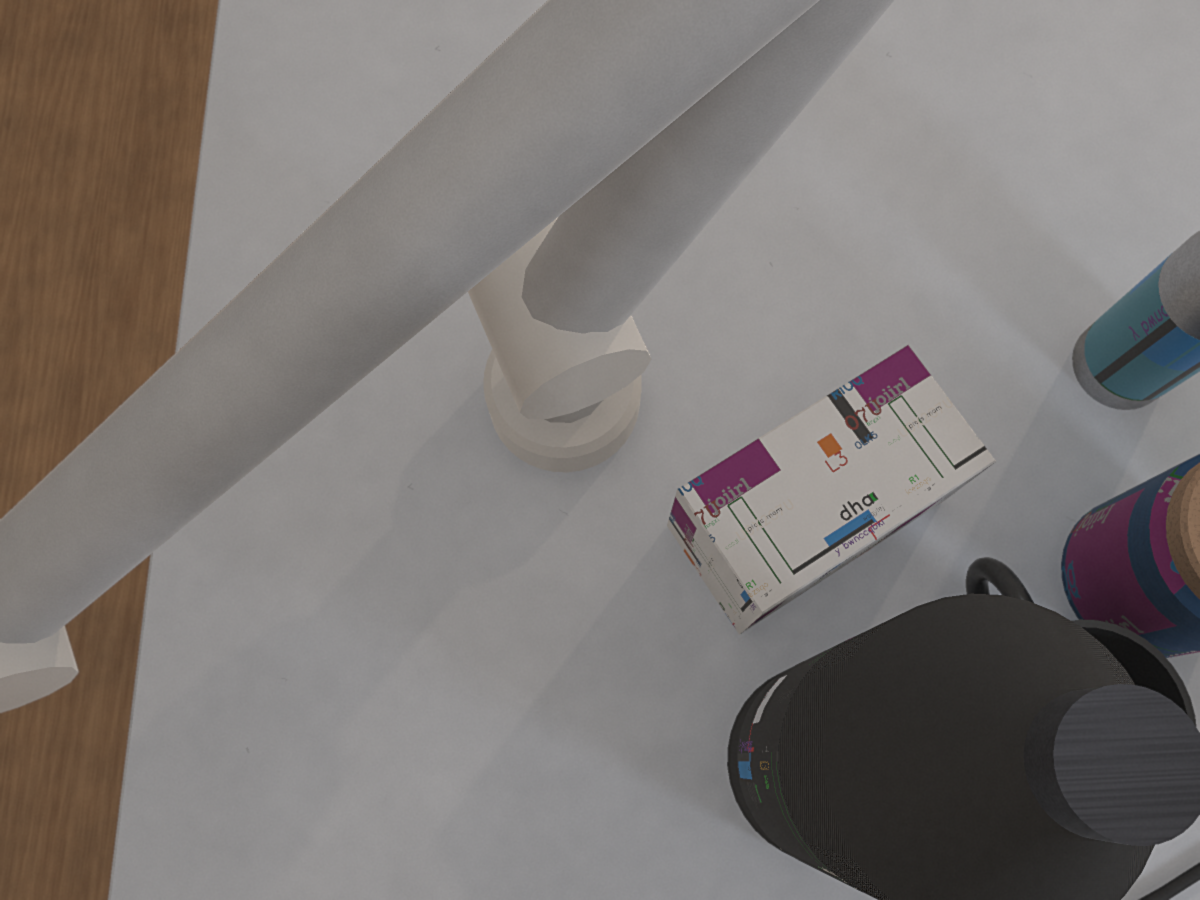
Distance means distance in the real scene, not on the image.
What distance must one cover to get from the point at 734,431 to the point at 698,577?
0.075 metres

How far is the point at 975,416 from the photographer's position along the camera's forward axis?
1.837ft

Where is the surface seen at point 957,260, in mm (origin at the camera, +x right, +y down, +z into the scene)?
(185, -98, 582)

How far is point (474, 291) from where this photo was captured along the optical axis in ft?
1.479

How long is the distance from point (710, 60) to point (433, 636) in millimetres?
333

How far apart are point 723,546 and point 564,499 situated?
0.362 ft

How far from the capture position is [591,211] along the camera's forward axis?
1.245 ft

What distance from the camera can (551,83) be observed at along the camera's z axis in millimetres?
277

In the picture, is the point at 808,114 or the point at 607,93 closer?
the point at 607,93

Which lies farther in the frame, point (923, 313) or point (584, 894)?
point (923, 313)

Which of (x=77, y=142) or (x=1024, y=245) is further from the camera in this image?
(x=77, y=142)

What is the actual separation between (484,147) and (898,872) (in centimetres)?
20.8

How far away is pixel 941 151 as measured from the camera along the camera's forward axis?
1.966ft

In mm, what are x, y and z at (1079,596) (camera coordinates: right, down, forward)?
(220, 67, 517)

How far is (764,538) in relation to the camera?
1.524 feet

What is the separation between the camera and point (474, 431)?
558 mm

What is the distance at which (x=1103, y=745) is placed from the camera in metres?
0.217

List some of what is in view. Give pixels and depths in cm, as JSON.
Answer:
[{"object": "bottle", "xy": [967, 759], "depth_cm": 25.0}]
